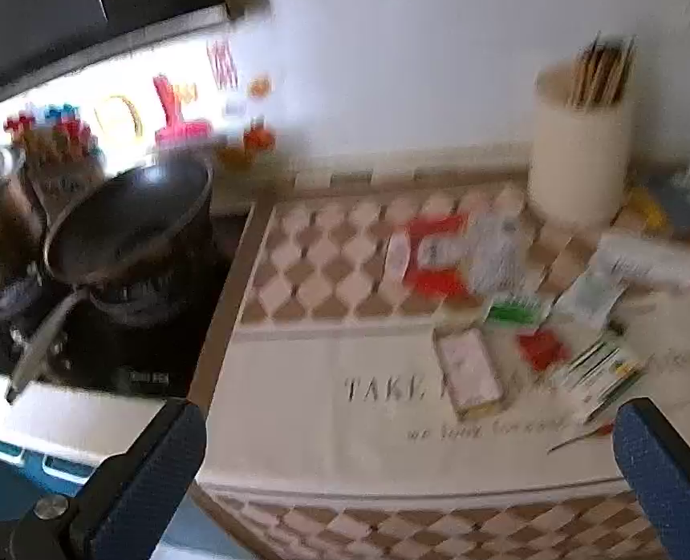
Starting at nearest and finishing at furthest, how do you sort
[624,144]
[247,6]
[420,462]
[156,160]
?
[420,462]
[624,144]
[247,6]
[156,160]

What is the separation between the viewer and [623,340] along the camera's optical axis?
540 mm

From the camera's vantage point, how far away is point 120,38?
25.97 inches

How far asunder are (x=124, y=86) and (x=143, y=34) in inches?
7.65

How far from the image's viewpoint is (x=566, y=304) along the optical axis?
1.957 ft

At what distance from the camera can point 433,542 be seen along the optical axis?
0.58m

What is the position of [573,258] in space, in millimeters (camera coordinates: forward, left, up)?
(655, -330, 30)

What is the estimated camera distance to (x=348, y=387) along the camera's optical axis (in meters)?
0.58

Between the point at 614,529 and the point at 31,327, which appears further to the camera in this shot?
the point at 31,327

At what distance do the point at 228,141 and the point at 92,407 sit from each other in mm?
527

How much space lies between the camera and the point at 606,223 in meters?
0.69

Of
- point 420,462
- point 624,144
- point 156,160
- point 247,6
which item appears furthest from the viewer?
point 156,160

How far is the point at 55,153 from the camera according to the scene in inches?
37.25

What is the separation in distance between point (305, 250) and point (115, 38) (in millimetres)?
475

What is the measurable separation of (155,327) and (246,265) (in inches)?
7.03

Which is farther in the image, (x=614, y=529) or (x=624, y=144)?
(x=624, y=144)

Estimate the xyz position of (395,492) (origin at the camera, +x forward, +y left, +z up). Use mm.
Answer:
(487, -50, -228)

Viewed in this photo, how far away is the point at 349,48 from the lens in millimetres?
716

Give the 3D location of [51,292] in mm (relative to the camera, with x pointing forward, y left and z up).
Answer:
(828, 571, -31)

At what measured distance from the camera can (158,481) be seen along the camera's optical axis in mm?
95

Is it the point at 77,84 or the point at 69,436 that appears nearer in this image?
the point at 69,436

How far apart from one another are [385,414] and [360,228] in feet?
1.11

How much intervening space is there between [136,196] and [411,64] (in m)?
0.52
